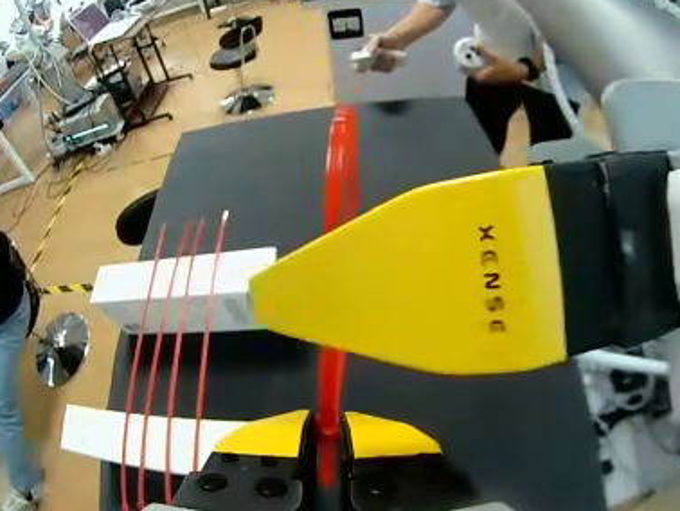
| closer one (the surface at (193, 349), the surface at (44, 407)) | The surface at (193, 349). |
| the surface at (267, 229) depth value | 64.1 cm. |
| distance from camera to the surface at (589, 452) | 36.8 cm. |
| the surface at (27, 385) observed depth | 131.8 cm. |
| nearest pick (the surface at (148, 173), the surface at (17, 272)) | The surface at (17, 272). |
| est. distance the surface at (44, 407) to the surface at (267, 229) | 156.7 cm. |
